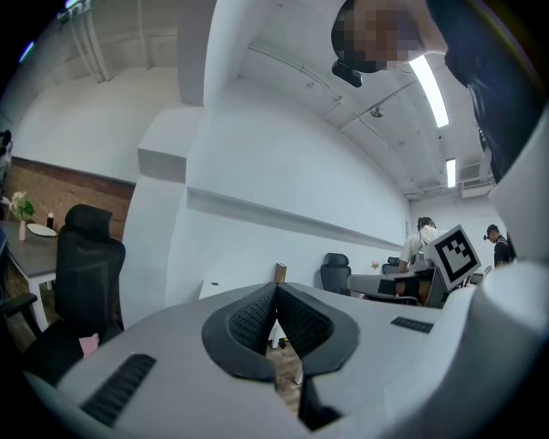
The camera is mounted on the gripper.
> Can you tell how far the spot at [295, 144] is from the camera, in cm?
Approx. 134.3 centimetres.
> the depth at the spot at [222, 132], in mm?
Approx. 1016 millimetres.
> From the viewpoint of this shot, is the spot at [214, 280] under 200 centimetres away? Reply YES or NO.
YES.
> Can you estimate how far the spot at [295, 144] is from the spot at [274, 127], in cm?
Approx. 30.1 centimetres.
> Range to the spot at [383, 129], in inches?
Approx. 55.2 inches.
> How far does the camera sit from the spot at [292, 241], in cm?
Approx. 135.9 centimetres.
